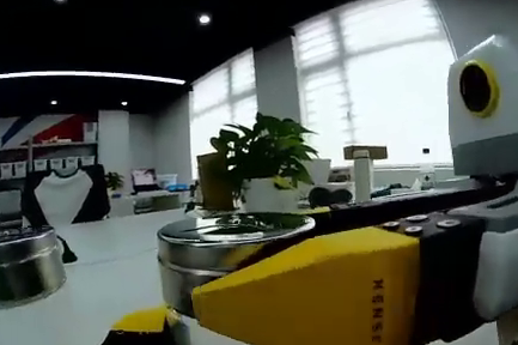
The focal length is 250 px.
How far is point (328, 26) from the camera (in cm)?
216.4
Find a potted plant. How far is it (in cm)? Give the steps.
Location: (266, 155)
Edge pixels: (228, 180), (311, 148)
Apparent size = sqrt((311 - 228)^2 + (180 - 148)^2) = 89 px
Actual size: about 32.0 cm
Distance = focal length * actual size / apparent size = 250 * 32.0 / 89 = 89.9 cm
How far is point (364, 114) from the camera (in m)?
2.090
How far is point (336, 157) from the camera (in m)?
2.377
